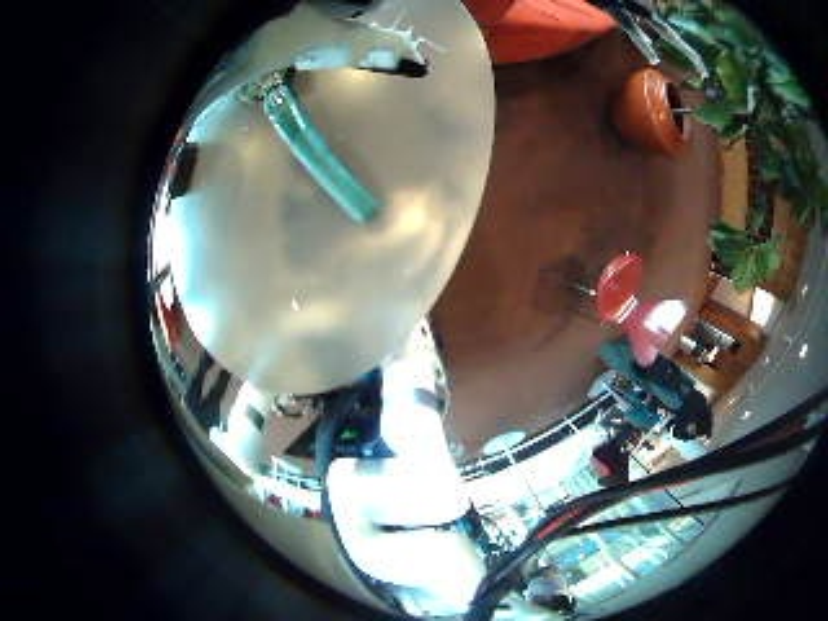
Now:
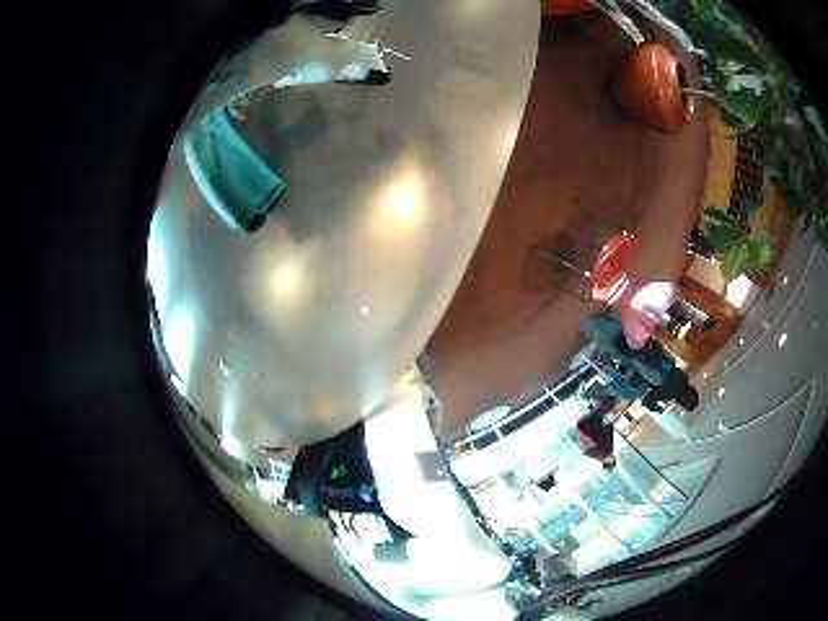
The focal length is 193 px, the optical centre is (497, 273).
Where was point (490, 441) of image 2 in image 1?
[502, 467]
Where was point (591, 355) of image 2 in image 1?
[611, 383]
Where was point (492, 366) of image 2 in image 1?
[508, 386]
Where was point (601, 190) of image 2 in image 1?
[609, 215]
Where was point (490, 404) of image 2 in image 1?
[505, 428]
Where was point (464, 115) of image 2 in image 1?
[458, 178]
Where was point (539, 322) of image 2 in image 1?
[554, 343]
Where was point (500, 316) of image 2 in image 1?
[515, 335]
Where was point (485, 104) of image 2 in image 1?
[467, 172]
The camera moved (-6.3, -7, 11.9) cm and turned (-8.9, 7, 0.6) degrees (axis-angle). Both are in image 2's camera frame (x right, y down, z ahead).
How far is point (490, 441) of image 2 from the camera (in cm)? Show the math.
Match in image 1: (502, 467)
Lens distortion: too large to triangulate
Depth by eye ≈ 250.5 cm
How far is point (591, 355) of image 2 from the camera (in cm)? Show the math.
Match in image 1: (611, 383)
Lens distortion: too large to triangulate
Depth by eye ≈ 292.3 cm
